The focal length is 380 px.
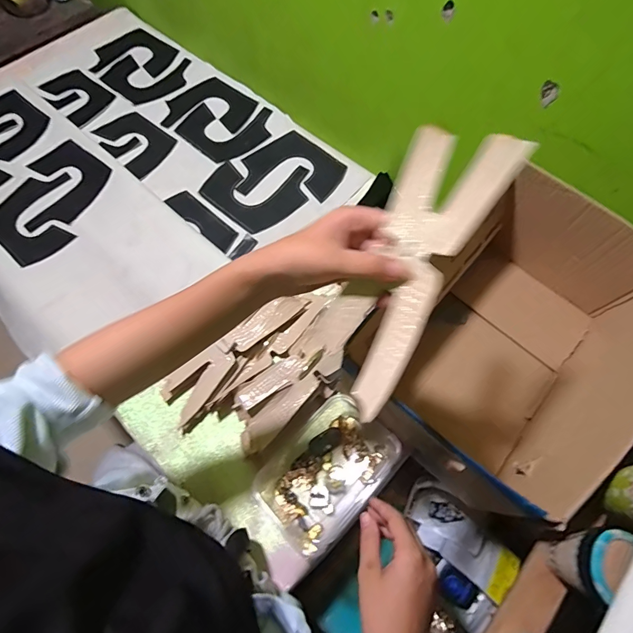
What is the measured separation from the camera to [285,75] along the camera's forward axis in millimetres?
749

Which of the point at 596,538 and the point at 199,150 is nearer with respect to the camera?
the point at 596,538

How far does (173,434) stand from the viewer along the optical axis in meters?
0.56

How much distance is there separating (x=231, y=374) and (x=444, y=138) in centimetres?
41.7

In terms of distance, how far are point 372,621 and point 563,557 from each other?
18.5 centimetres

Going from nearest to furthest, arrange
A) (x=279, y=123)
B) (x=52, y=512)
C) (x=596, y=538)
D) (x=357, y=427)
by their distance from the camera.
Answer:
1. (x=52, y=512)
2. (x=596, y=538)
3. (x=357, y=427)
4. (x=279, y=123)

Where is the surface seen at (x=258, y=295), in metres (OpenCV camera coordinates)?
(-0.047, -0.018, 0.313)

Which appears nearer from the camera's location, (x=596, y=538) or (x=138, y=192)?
(x=596, y=538)

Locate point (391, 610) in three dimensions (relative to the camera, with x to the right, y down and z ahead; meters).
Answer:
(0.060, 0.235, 0.309)

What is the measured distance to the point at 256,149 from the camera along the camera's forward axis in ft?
2.56

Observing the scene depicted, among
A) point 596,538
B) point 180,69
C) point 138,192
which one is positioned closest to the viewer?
point 596,538

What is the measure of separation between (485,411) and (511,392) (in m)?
0.05

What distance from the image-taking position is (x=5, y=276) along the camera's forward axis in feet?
2.23

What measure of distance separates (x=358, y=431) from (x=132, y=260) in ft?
1.54

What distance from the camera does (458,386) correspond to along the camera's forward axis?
54.7cm

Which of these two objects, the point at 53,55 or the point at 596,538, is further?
the point at 53,55

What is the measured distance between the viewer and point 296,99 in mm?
771

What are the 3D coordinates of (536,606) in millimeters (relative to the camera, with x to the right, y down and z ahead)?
(204, 268, 354)

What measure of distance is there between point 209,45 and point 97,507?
989mm

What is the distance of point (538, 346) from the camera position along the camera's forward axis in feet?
1.88

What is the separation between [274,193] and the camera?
0.73 m

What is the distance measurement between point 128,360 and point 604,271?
59.6 cm

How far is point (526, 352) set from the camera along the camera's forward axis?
0.57 meters
